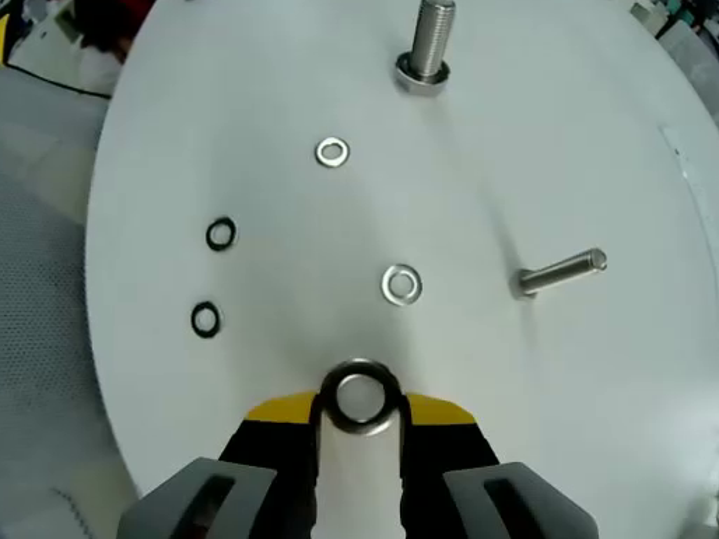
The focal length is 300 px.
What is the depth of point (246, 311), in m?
0.137
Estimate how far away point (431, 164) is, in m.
0.151
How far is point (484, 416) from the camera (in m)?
0.123
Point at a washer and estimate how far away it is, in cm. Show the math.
Pixel: (399, 270)
Opposite edges: (381, 285), (421, 285)
Span in pixels = 421 - 381 = 40 px
Real span ≈ 1.9 cm
Distance = focal length * real span / span in pixels = 300 * 1.9 / 40 = 14.2 cm
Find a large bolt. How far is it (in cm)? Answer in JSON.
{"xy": [420, 70], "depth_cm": 14.7}
